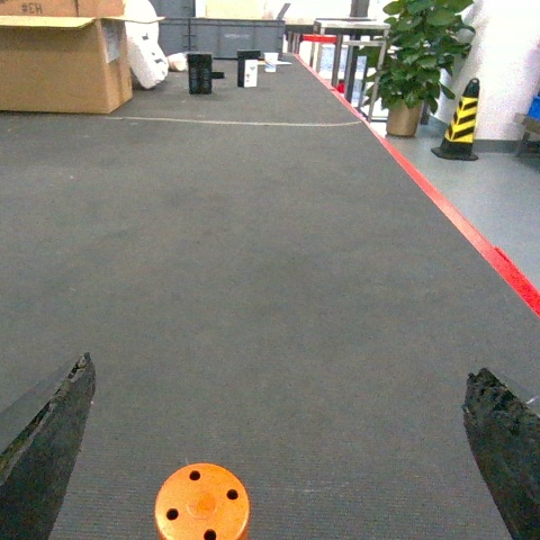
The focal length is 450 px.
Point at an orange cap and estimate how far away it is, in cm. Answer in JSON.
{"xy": [203, 502], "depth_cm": 22.1}
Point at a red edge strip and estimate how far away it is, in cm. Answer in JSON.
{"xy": [483, 253], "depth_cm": 62.9}
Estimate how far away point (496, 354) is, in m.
0.437
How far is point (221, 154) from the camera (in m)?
1.008
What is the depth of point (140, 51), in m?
1.657
